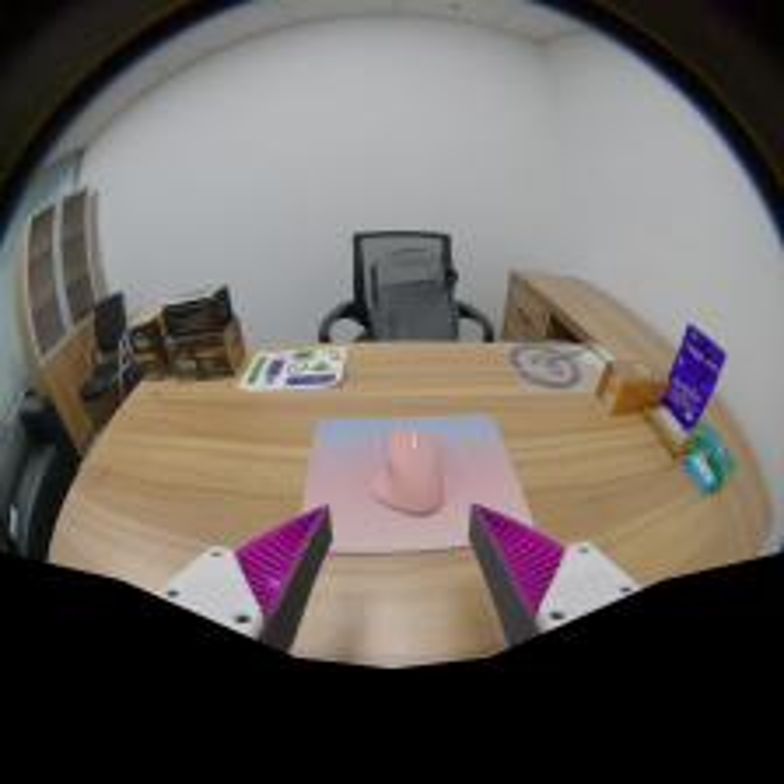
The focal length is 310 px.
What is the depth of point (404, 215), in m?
1.448
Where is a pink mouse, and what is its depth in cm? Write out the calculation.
Pixel: (411, 481)
Edges: (383, 470), (439, 470)
Size in the image = 439 - 383 = 56 px
Actual size: about 6.2 cm
Depth = focal length * actual size / size in the image = 310 * 6.2 / 56 = 34.3 cm
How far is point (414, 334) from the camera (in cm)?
110.9
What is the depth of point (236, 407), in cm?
47.3
